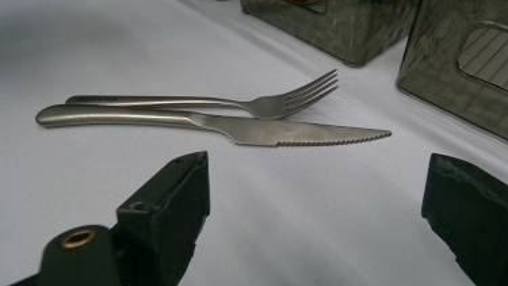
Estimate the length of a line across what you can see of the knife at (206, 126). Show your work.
Actual span ≈ 21.6 cm
Opposite edges: (40, 112), (367, 141)
Span in pixels = √((367 − 40)² + (141 − 112)²) = 328 px
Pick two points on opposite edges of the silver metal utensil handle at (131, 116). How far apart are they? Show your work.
Actual span ≈ 11.3 cm
Opposite edges: (37, 115), (203, 117)
Span in pixels = √((203 − 37)² + (117 − 115)²) = 166 px
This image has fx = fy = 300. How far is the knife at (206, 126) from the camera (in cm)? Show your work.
Distance from the camera = focal length × actual span / span in pixels = 300 × 21.6 / 328 = 19.8 cm
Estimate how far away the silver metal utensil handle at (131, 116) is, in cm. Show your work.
Distance from the camera = focal length × actual span / span in pixels = 300 × 11.3 / 166 = 20.4 cm
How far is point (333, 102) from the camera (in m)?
0.20
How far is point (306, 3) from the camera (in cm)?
29.7
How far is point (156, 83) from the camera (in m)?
0.23
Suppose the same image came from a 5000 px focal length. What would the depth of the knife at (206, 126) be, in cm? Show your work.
Distance from the camera = focal length × actual span / span in pixels = 5000 × 21.6 / 328 = 329.3 cm
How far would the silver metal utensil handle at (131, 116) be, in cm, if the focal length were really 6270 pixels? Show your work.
Distance from the camera = focal length × actual span / span in pixels = 6270 × 11.3 / 166 = 426.8 cm
